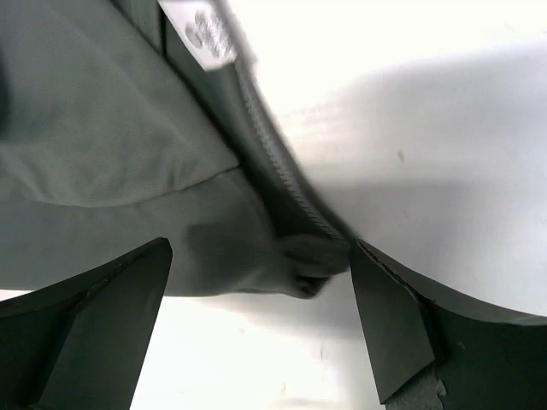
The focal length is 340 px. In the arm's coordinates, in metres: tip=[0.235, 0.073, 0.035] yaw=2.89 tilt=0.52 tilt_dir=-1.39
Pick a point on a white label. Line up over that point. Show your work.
White label: pixel (200, 29)
Where the gripper would land: (270, 227)
Offset right in the image ≈ -0.030 m
Offset up in the image ≈ 0.087 m
Image right, in the arm's axes = (cos(yaw), sin(yaw)) = (cos(2.89), sin(2.89)) = (-0.969, 0.249)
Image up, in the arm's axes = (-sin(yaw), cos(yaw)) = (-0.249, -0.969)
Move = offset right * image right + offset up * image up = -0.030 * (-0.969, 0.249) + 0.087 * (-0.249, -0.969) = (0.007, -0.092) m
Target = tip + move = (0.235, 0.073) + (0.007, -0.092) = (0.242, -0.019) m
Length of the move = sqrt(0.007^2 + (-0.092)^2) = 0.092 m
Already lined up (within 0.02 m)? 0.092 >= 0.02, so no
